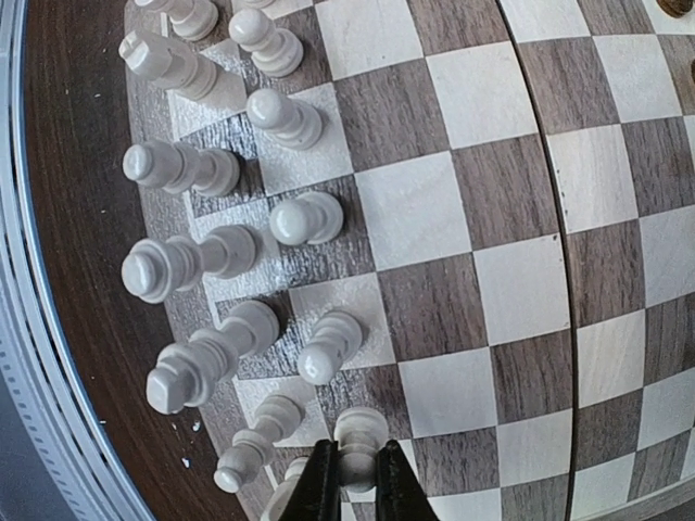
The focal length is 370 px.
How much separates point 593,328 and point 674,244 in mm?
42

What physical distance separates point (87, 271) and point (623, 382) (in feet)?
0.835

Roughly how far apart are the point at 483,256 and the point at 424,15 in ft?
0.256

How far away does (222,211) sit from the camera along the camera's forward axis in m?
0.120

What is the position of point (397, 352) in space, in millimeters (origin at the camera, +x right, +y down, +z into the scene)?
(14, 30, 114)

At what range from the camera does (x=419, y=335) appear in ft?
0.368

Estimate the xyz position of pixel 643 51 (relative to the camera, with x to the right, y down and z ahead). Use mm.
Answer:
(98, -70, 84)

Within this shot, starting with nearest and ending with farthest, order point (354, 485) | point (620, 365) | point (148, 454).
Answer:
point (354, 485) → point (620, 365) → point (148, 454)

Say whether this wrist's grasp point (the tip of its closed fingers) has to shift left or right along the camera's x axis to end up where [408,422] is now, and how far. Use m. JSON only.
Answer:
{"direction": "right", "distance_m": 0.017}

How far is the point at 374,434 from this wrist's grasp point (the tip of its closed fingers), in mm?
8

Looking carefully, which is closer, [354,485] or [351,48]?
[354,485]

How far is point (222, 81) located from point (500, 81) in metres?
0.092

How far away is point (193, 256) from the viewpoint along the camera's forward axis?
89 millimetres

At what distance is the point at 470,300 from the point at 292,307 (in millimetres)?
57

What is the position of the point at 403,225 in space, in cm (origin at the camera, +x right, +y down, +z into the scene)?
(1.5, -1.0, 10.9)

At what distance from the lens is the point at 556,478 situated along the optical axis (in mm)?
109

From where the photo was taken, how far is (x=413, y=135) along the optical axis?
10.4cm

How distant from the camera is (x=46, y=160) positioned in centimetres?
16.7

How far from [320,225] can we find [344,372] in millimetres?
51

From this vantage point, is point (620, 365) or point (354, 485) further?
point (620, 365)

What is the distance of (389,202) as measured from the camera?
0.108 m

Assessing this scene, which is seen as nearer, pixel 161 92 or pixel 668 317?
pixel 668 317

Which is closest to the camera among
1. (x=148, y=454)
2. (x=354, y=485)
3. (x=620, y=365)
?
(x=354, y=485)

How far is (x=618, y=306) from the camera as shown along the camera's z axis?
0.098m

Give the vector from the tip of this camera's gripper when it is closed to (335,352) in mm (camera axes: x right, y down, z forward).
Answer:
(-6, -30, 3)

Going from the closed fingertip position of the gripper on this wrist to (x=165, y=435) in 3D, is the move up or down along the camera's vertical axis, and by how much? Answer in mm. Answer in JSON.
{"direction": "down", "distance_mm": 46}

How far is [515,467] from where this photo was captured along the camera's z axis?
112 mm
